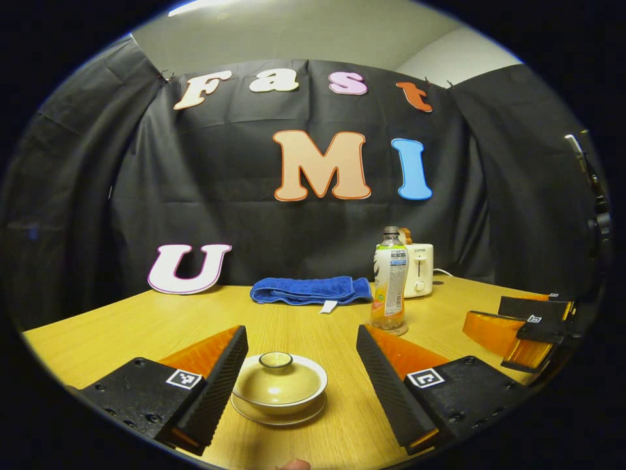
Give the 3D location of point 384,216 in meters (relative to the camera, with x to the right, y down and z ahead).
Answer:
(0.261, -0.077, 0.728)

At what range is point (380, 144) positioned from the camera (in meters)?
0.726

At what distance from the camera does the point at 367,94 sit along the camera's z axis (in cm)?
73.4

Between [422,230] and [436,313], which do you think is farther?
[422,230]

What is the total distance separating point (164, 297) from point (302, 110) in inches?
35.72

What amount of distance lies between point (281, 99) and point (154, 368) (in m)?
0.987

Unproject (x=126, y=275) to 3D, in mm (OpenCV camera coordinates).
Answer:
(-721, 177, 555)

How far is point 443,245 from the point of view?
0.677m

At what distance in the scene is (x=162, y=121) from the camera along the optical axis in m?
0.661

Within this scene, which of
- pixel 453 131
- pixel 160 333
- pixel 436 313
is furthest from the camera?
pixel 453 131

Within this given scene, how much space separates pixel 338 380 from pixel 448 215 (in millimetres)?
736

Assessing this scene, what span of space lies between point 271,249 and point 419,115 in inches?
35.60

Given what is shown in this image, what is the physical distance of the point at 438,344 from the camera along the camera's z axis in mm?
237

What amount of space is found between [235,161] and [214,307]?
589 mm

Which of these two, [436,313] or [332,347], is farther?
[436,313]

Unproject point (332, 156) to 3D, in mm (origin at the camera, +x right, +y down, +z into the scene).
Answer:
(73, -322, 711)

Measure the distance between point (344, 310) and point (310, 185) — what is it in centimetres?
47.9

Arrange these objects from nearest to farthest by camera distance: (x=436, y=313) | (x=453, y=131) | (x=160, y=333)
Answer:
(x=160, y=333) < (x=436, y=313) < (x=453, y=131)

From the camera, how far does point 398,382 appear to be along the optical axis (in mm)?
64

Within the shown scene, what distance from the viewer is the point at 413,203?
71.1 centimetres

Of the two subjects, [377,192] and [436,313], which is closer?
[436,313]

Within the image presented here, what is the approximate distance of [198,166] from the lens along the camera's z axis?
2.345ft

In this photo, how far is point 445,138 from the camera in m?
0.658
